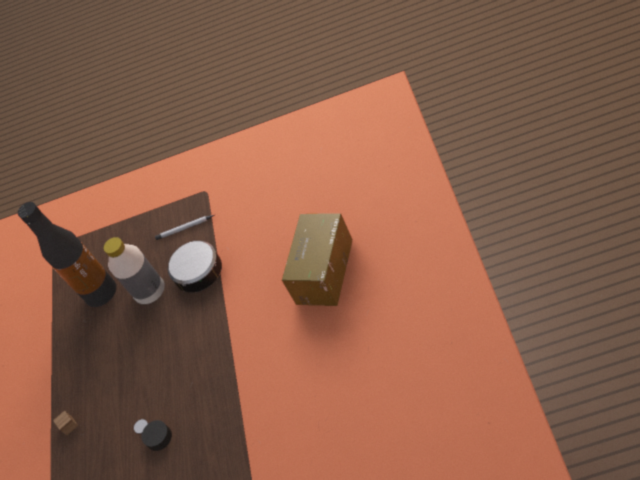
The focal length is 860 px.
0.3ft of clearance, enough for the bottle at pixel (69,258)?
=> Yes.
would the can be more than 0.5ft across
=> No.
Distance from the box at pixel (317,259) to the pen at pixel (183,227)? [feet] Roughly is fine.
=> Approximately 1ft.
